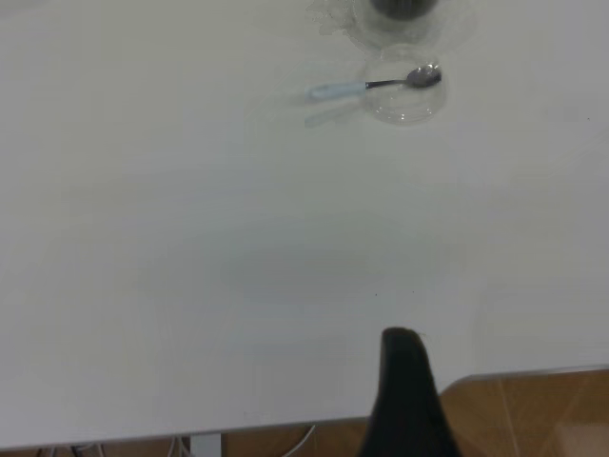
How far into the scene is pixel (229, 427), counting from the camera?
Roughly 442 millimeters from the viewpoint.
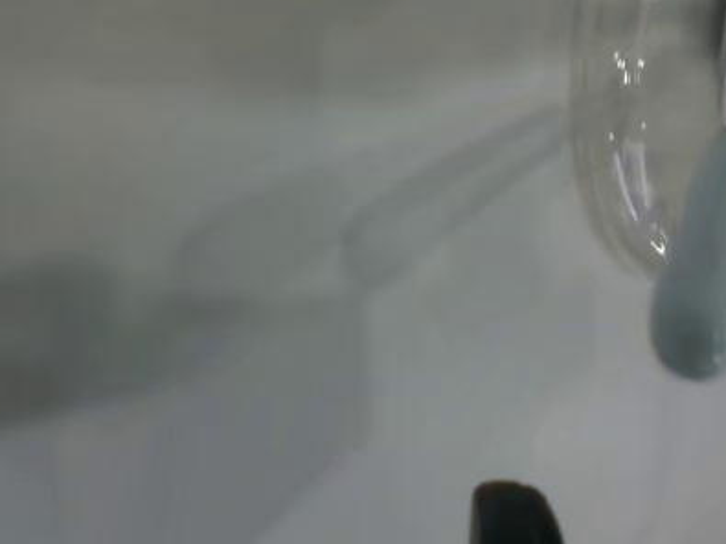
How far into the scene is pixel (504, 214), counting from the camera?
Roughly 195 millimeters from the viewpoint.
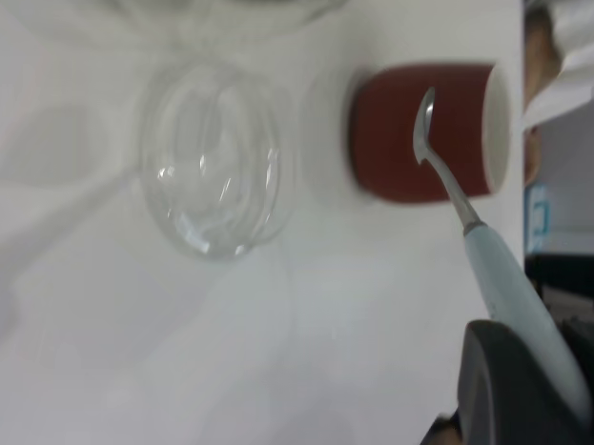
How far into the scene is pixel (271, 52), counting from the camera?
Roughly 308 millimeters from the viewpoint.
